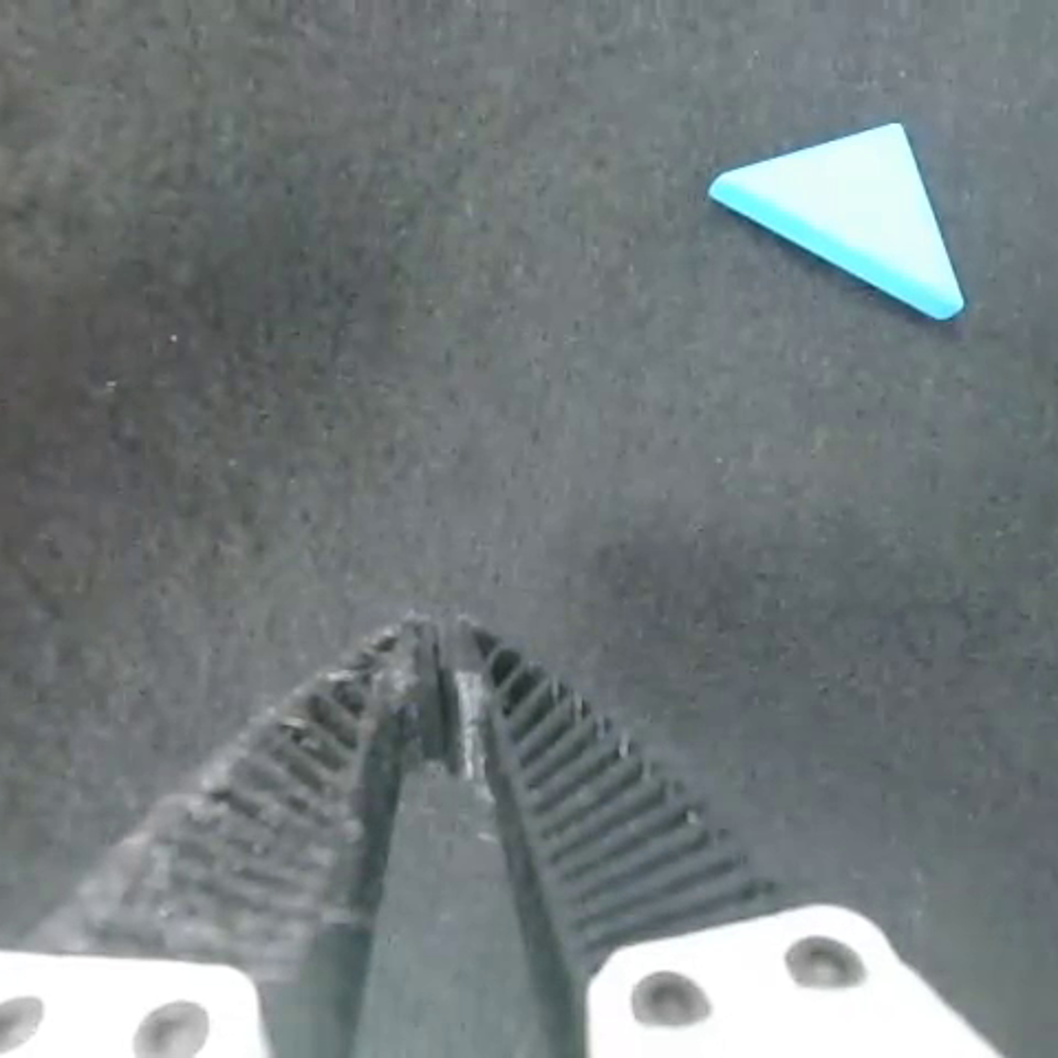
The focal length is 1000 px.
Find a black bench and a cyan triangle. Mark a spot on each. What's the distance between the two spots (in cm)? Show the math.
Black bench: at (155, 331), depth ≈ 17.1 cm
Cyan triangle: at (851, 208), depth ≈ 17.6 cm
Offset across the image ≈ 12.2 cm
Depth offset = 17.6 - 17.1 = 0.5 cm
Distance = √(offset across the image² + depth offset²) = √(12.2² + 0.5²) = 12.2 cm
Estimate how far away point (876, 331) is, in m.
0.18
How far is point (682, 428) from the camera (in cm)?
17.8
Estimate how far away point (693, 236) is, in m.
0.18
